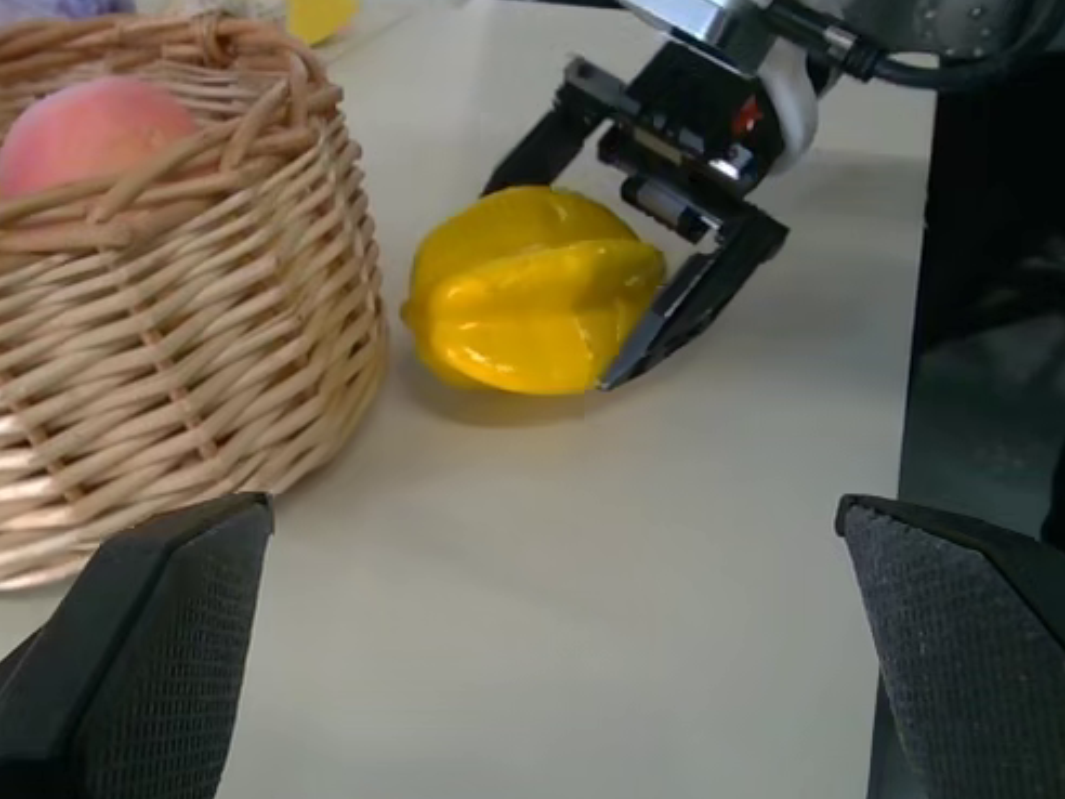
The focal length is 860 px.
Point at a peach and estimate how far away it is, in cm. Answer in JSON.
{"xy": [94, 128], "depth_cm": 26.0}
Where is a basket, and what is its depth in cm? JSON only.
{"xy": [31, 373], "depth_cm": 19.9}
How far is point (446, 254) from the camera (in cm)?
26.7
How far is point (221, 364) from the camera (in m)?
0.224
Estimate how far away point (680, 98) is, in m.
0.296
